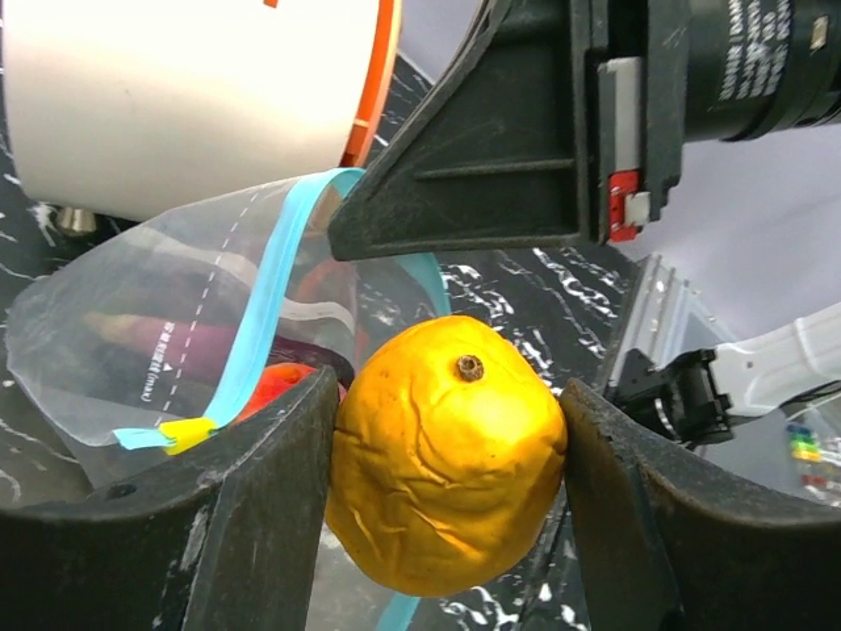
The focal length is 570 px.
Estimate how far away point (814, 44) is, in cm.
15.4
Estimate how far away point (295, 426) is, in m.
0.098
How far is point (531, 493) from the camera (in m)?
0.097
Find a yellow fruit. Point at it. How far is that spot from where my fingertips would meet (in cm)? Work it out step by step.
Where the fingertips would meet: pixel (447, 392), depth ≈ 14.9 cm
Yellow fruit: pixel (451, 426), depth ≈ 11.4 cm
Forward = object depth - fingertip depth = 11.4 - 14.9 = -3.5 cm
Right of the fingertips ≈ 0.1 cm
Down from the fingertips ≈ 0.2 cm
Distance = sqrt(forward^2 + right^2 + down^2) = sqrt((-3.5)^2 + 0.1^2 + 0.2^2) = 3.5 cm
